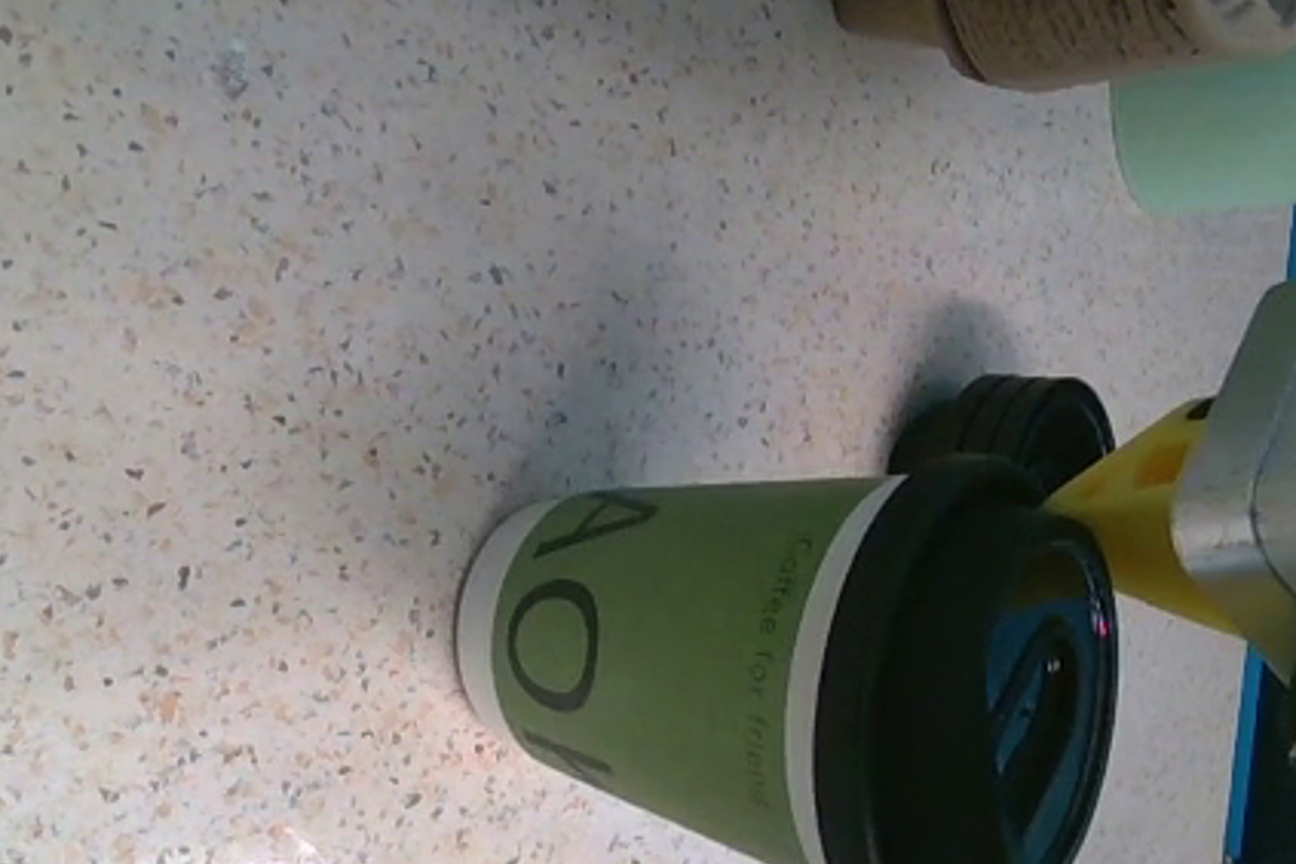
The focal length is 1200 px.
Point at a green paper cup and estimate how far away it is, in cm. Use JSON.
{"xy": [850, 681], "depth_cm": 18.8}
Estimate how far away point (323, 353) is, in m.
0.241
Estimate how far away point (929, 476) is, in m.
0.201
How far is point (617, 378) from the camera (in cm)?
30.1
